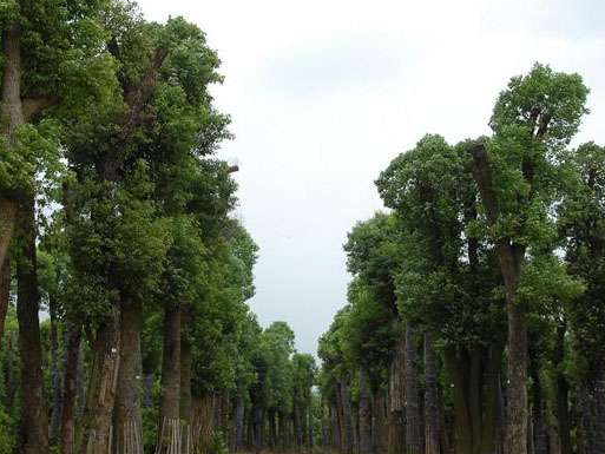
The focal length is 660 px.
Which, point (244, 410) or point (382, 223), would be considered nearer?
point (382, 223)

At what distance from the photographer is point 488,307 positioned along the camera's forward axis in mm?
21055

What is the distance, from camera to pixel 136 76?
14.9 metres

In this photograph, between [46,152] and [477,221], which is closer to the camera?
[46,152]

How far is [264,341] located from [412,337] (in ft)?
99.0

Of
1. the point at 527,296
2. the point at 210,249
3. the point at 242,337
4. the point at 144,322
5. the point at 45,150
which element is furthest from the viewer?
the point at 242,337

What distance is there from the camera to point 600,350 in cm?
1996

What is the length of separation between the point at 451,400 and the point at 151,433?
1576cm

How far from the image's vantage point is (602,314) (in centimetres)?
1991

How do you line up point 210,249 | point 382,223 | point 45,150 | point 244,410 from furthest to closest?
point 244,410
point 382,223
point 210,249
point 45,150

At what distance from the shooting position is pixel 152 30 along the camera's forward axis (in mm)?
17137

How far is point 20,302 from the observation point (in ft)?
48.5

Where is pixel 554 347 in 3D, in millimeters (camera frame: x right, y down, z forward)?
(10048, 4801, 26833)

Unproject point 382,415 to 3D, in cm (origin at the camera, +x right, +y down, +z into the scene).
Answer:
(442, 1044, 3674)

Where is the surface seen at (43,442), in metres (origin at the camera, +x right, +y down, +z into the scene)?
(-5.78, 4.81, 14.46)

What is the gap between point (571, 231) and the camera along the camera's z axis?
67.2 ft

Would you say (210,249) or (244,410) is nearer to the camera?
(210,249)

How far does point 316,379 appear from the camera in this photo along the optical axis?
6798cm

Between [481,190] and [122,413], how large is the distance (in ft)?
36.5

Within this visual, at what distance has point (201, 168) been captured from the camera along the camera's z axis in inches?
772

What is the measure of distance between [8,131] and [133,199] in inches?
149

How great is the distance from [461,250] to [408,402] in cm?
745

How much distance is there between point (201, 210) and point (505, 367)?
17904 millimetres
